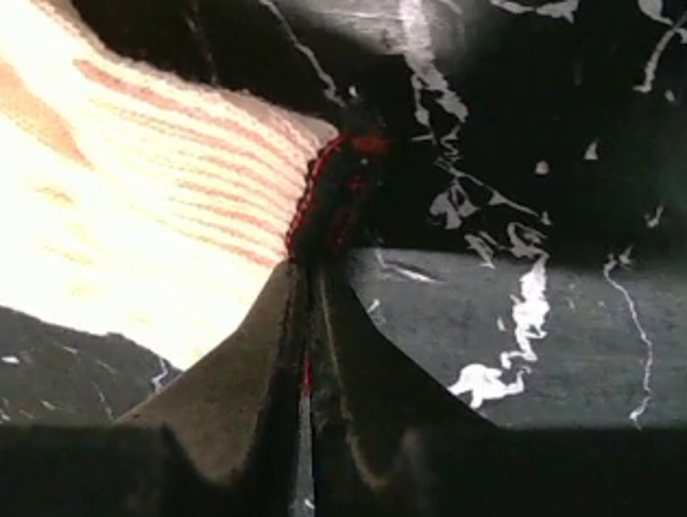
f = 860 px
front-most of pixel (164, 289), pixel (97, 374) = pixel (164, 289)
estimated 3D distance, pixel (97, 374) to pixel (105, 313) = 4.3 cm
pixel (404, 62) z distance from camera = 12.9 cm
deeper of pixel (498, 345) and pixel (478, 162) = pixel (498, 345)
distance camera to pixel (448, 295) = 15.7 cm
